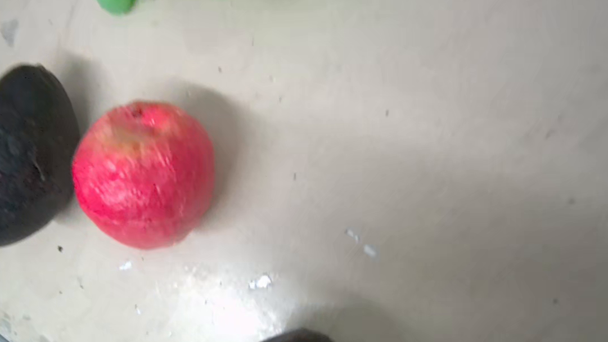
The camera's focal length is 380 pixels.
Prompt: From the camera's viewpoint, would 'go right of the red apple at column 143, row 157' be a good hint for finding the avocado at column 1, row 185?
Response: no

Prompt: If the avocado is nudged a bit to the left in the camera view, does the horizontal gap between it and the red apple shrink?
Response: no

